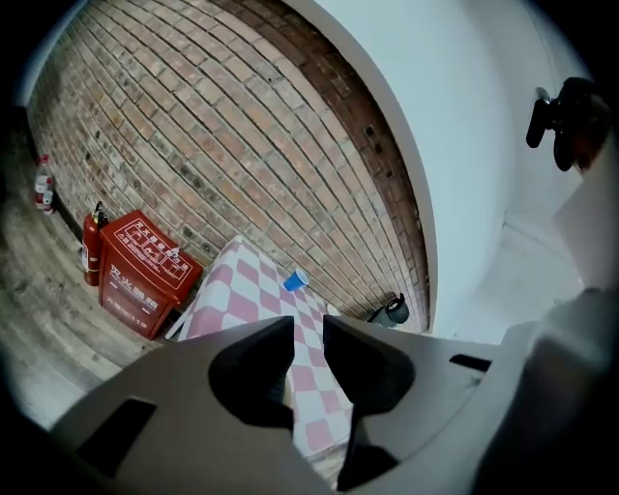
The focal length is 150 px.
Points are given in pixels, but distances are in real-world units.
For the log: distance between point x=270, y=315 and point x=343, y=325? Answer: The actual distance between point x=270, y=315 and point x=343, y=325 is close to 13.9 inches.
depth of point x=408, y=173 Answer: The estimated depth of point x=408, y=173 from the camera is 20.5 inches.
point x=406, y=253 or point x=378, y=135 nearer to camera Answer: Of point x=406, y=253 and point x=378, y=135, the lower depth value goes to point x=378, y=135.
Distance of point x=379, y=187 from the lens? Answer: In camera coordinates, point x=379, y=187 has a depth of 22.9 inches.
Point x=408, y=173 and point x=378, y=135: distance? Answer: The 3D distance between point x=408, y=173 and point x=378, y=135 comes to 8.0 inches.
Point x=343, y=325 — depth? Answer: Along the camera's viewing axis, point x=343, y=325 is 3.2 inches out.
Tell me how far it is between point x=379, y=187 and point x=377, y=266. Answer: Going straight from point x=379, y=187 to point x=377, y=266 covers 17.9 inches.
